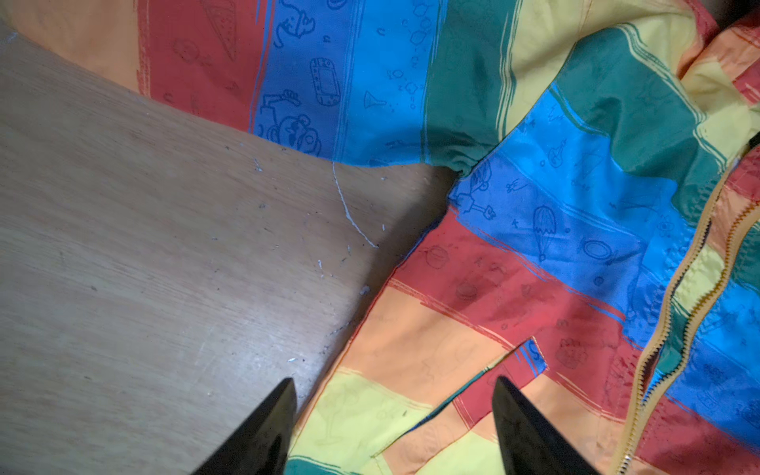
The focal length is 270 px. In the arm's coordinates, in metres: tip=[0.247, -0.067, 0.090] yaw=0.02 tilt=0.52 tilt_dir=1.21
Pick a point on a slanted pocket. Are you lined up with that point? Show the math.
Slanted pocket: at (484, 371)
Spot straight below the gripper: (358, 323)
Offset right in the picture ≈ 0.089 m
Offset up in the picture ≈ -0.037 m
Picture right, in the arm's axes = (cos(yaw), sin(yaw)) = (cos(0.02), sin(0.02)) = (1.000, 0.020)
Picture up, in the arm's axes = (-sin(yaw), cos(yaw)) = (-0.020, 1.000)
Move = offset right × picture right + offset up × picture up = 0.089 × (1.000, 0.020) + (-0.037) × (-0.020, 1.000) = (0.090, -0.035) m
New position = tip + move = (0.247, -0.067) + (0.090, -0.035) = (0.337, -0.102) m
Distance to move = √(0.090² + (-0.035)²) = 0.097 m
Lined up (within 0.02 m)? 0.097 ≥ 0.02, so no
